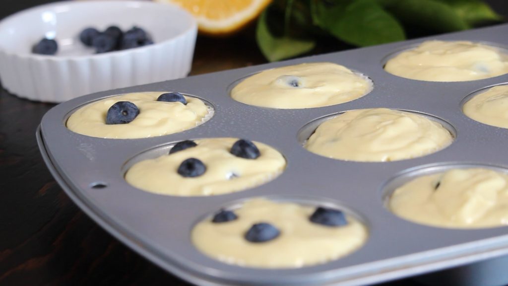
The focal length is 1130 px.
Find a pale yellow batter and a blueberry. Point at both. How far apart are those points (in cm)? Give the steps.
Pale yellow batter: at (282, 247), depth ≈ 42.2 cm
Blueberry: at (329, 217), depth ≈ 43.9 cm
Offset across the image ≈ 2.1 cm
Depth offset = 43.9 − 42.2 = 1.7 cm
Distance = √(offset across the image² + depth offset²) = √(2.1² + 1.7²) = 2.7 cm
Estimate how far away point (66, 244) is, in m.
0.518
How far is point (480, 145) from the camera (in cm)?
51.0
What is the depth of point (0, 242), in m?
0.519
